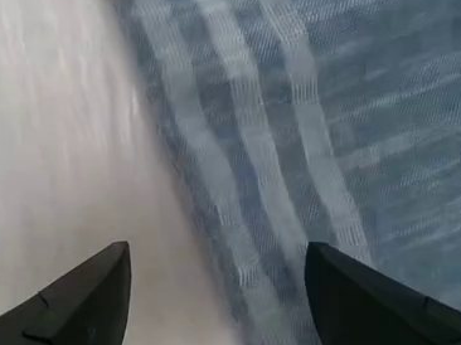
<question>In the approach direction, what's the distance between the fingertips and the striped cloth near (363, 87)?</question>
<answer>21 mm</answer>
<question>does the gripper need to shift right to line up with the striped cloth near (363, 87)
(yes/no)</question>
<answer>yes</answer>
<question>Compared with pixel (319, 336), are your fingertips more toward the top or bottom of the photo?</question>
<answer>top</answer>
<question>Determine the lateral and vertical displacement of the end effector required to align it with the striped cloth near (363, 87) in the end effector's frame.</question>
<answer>right: 40 mm, then up: 43 mm</answer>
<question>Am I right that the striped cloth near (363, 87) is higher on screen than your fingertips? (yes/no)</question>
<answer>yes</answer>
